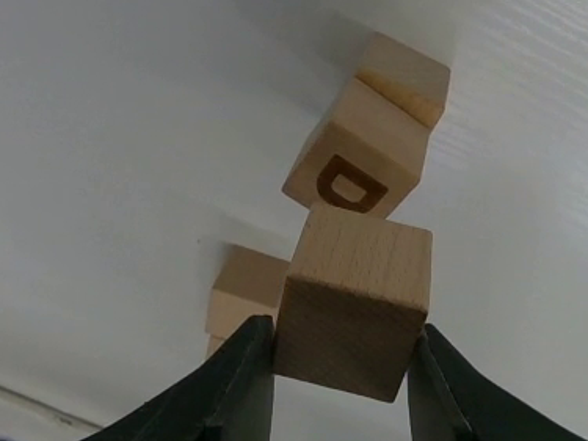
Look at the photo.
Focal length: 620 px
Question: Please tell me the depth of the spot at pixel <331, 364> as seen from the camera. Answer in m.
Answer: Roughly 0.139m.

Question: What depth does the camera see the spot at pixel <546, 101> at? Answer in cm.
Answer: It's about 20.4cm away.

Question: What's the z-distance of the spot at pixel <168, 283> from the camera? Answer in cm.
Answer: The camera is 30.9cm from the spot at pixel <168, 283>.

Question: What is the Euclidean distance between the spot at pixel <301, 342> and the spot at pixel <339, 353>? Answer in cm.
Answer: Close to 0.9cm.

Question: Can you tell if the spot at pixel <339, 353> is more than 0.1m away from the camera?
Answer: Yes

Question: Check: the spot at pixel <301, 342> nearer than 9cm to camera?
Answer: No

